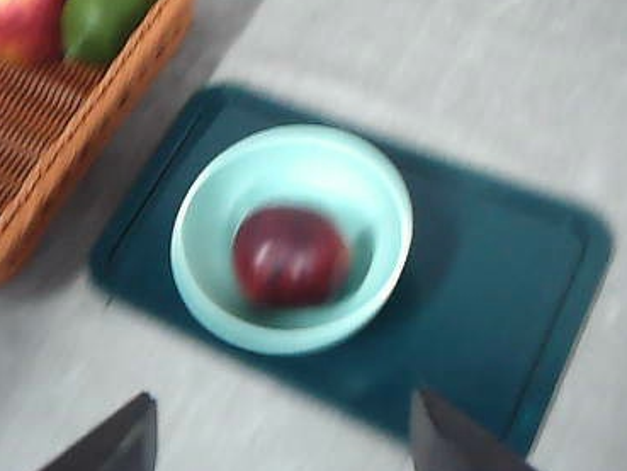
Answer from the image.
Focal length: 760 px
the plum forward offset from fingertips along the gripper's axis: 24.3 centimeters
sensor-to-dark tray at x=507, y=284 distance: 41.2 centimeters
approach-axis distance from fingertips to the teal bowl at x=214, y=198: 28.7 centimeters
the teal bowl side relative to gripper (left/right): Left
gripper lateral delta to the dark tray: Right: 12.2 centimeters
left/right shift for the plum: Right: 0.4 centimeters
